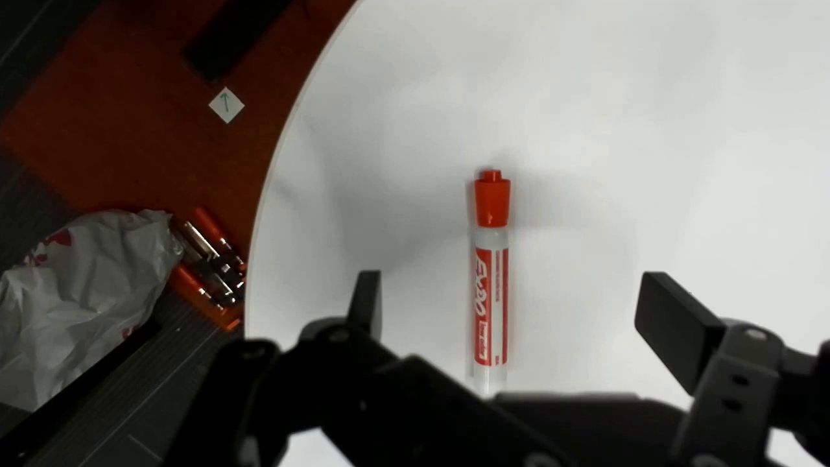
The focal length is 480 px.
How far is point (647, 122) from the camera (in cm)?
23.8
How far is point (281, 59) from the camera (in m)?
0.88
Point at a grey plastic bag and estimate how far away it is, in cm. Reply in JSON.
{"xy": [83, 292], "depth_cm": 76.2}
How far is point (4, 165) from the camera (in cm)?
90.7
